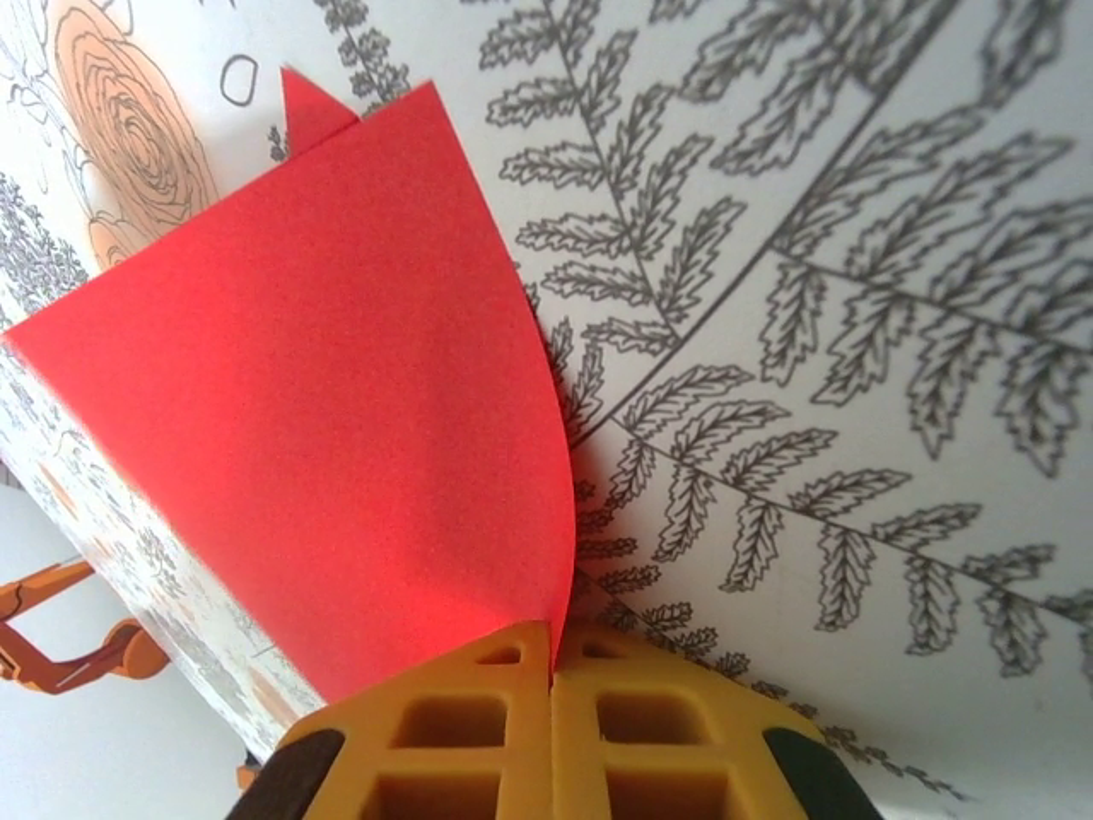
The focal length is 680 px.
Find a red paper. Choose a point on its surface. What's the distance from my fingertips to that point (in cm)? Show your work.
Where the fingertips would meet: pixel (552, 654), depth ~ 9.4 cm
Red paper: pixel (313, 371), depth ~ 8.7 cm
Ahead = object depth - fingertip depth = 8.7 - 9.4 = -0.7 cm
Right of the fingertips ~ -3.1 cm
Down from the fingertips ~ -3.9 cm
Total distance = sqrt(ahead**2 + right**2 + down**2) = sqrt((-0.7)**2 + (-3.1)**2 + (-3.9)**2) = 5.0 cm
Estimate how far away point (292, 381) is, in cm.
9.0
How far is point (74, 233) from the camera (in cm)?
13.8
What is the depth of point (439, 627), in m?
0.106
